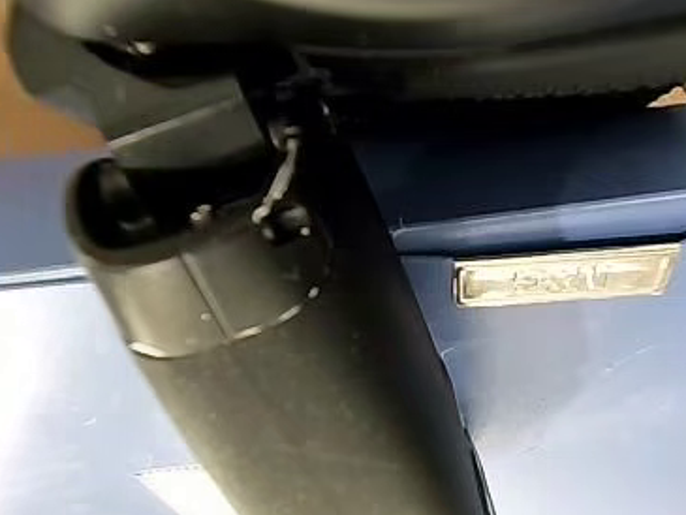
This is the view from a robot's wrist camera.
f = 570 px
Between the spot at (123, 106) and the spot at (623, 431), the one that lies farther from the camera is the spot at (623, 431).
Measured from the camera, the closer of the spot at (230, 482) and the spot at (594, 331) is the spot at (230, 482).
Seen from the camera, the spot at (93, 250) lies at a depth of 2.6 inches.
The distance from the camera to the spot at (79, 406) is 5.1 inches.
